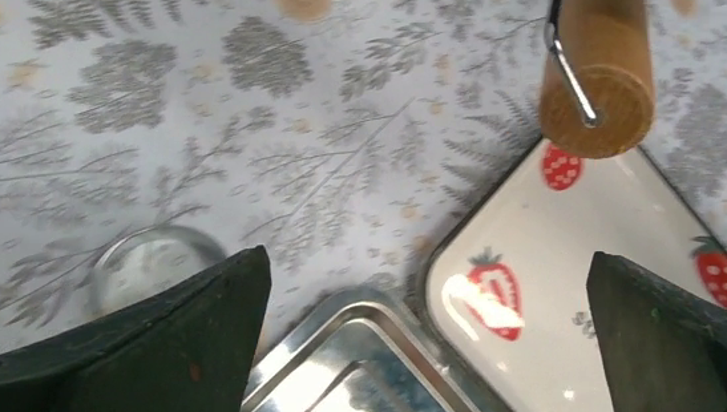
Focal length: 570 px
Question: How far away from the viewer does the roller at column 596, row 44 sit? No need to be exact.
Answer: 15 centimeters.

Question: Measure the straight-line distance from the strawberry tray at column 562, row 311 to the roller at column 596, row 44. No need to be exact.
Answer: 33 centimeters.

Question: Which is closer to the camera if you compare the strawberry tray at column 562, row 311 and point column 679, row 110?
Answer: The strawberry tray at column 562, row 311.

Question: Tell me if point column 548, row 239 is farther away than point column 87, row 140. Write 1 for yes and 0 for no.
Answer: 1

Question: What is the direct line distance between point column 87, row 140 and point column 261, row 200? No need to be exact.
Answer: 11 centimeters.

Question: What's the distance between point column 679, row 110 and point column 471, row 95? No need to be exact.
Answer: 25 centimeters.

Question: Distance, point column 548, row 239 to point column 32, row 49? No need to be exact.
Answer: 37 centimeters.

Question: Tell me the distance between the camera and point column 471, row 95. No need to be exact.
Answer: 46 centimeters.

